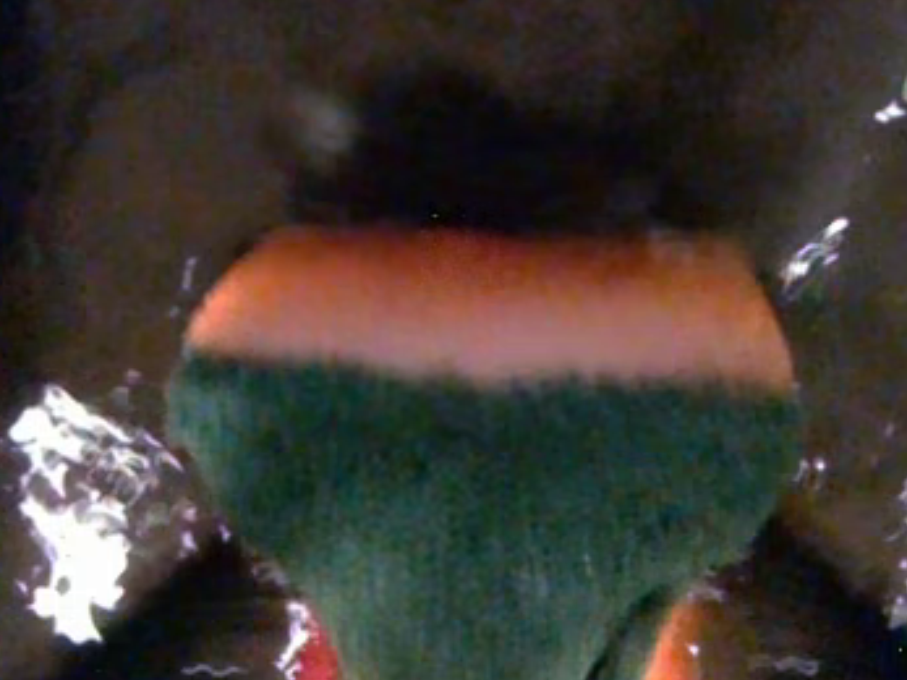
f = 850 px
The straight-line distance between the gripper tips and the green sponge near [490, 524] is 2.6 centimeters.
